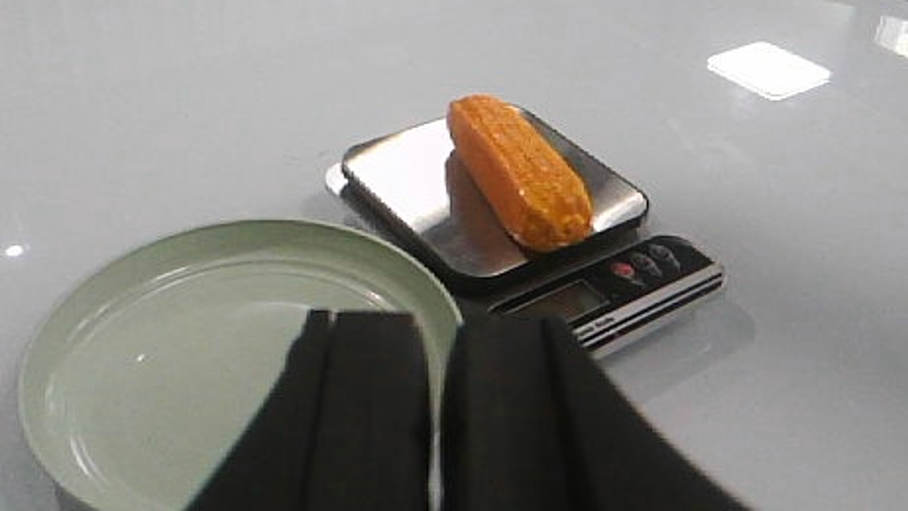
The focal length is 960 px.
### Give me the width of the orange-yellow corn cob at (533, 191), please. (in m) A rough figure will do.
0.04 m.

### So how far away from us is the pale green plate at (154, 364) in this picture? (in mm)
453 mm.

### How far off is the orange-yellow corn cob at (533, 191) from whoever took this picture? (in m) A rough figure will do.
0.48 m.

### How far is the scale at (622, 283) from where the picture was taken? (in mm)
501 mm.

